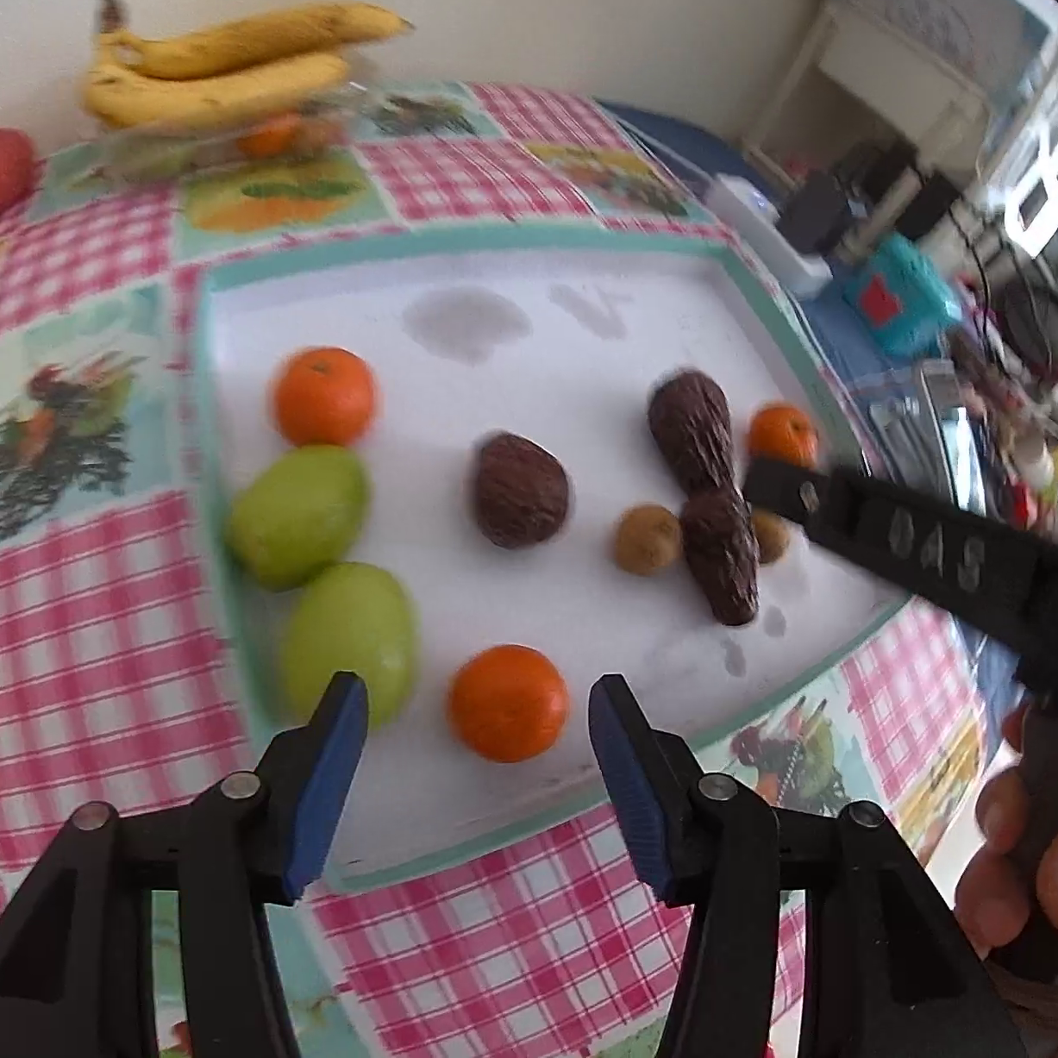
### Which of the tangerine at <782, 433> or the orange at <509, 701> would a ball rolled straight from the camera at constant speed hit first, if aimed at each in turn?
the orange

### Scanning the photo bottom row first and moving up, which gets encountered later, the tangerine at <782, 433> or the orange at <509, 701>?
the tangerine

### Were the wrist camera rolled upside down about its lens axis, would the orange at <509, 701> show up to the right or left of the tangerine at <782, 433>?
right

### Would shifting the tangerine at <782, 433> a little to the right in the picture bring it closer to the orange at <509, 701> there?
no

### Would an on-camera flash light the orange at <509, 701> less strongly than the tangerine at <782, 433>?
no

